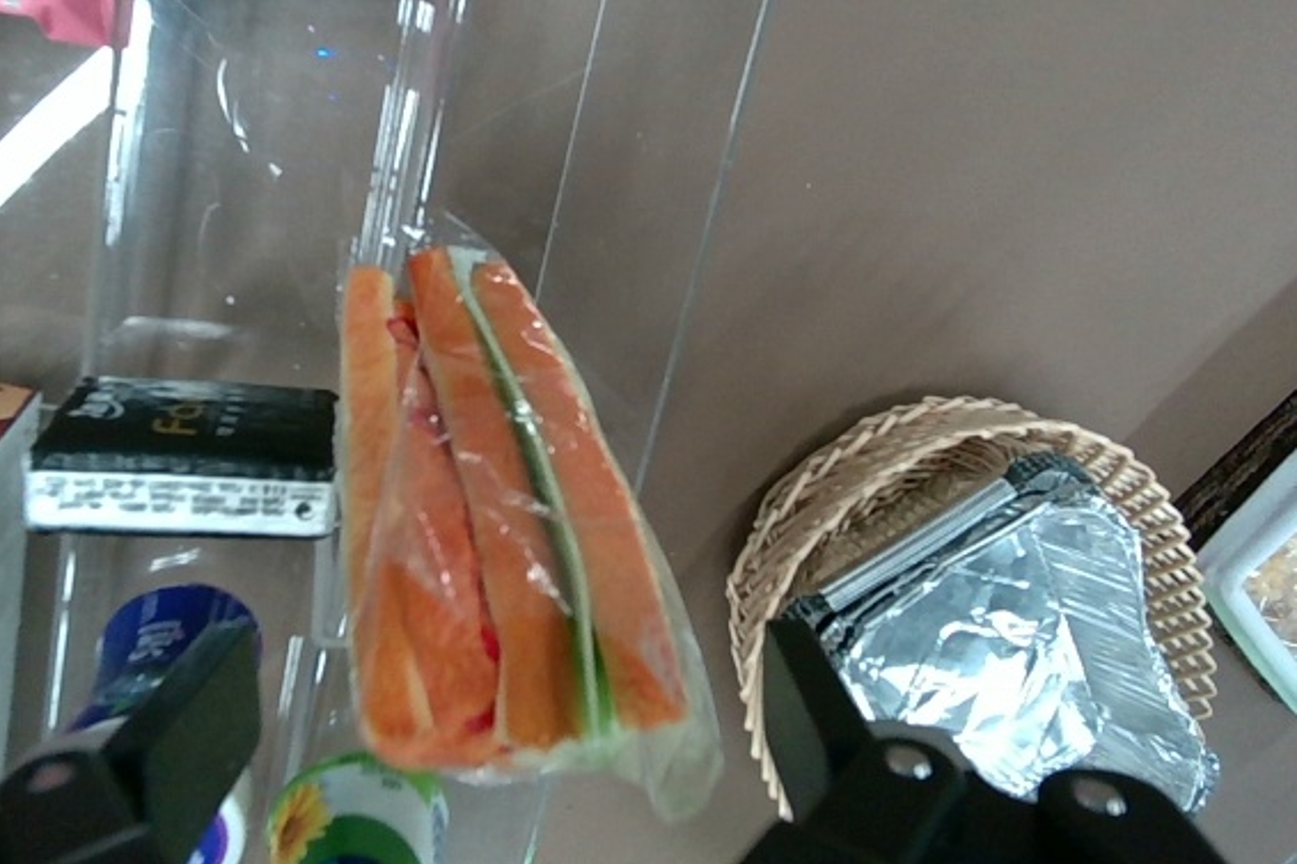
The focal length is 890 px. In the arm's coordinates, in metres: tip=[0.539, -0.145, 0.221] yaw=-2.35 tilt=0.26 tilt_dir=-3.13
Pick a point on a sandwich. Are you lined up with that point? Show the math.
Sandwich: at (500, 532)
Going straight down, the gripper lands at: (518, 629)
Error right in the picture ≈ -0.003 m
Error up in the picture ≈ 0.017 m
Picture right, in the arm's axes = (cos(yaw), sin(yaw)) = (cos(-2.35), sin(-2.35)) = (-0.703, -0.711)
Picture up, in the arm's axes = (-sin(yaw), cos(yaw)) = (0.711, -0.703)
Move = error right × picture right + error up × picture up = -0.003 × (-0.703, -0.711) + 0.017 × (0.711, -0.703) = (0.014, -0.010) m
New position = tip + move = (0.539, -0.145) + (0.014, -0.010) = (0.553, -0.155) m
Distance to move = √(0.014² + (-0.010)²) = 0.017 m
Lined up (within 0.02 m)? 0.017 < 0.02, so yes
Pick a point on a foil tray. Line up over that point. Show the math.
Foil tray: at (1011, 610)
Going straight down, the gripper lands at: (518, 629)
Error right in the picture ≈ 0.254 m
Error up in the picture ≈ -0.164 m, ignoring height (the point only appears above the landing spot because of the viewpoint)
Picture right, in the arm's axes = (cos(yaw), sin(yaw)) = (cos(-2.35), sin(-2.35)) = (-0.703, -0.711)
Picture up, in the arm's axes = (-sin(yaw), cos(yaw)) = (0.711, -0.703)
Move = error right × picture right + error up × picture up = 0.254 × (-0.703, -0.711) + (-0.164) × (0.711, -0.703) = (-0.295, -0.065) m
New position = tip + move = (0.539, -0.145) + (-0.295, -0.065) = (0.244, -0.210) m
Distance to move = √((-0.295)² + (-0.065)²) = 0.302 m
Already lined up (within 0.02 m)? 0.302 ≥ 0.02, so no
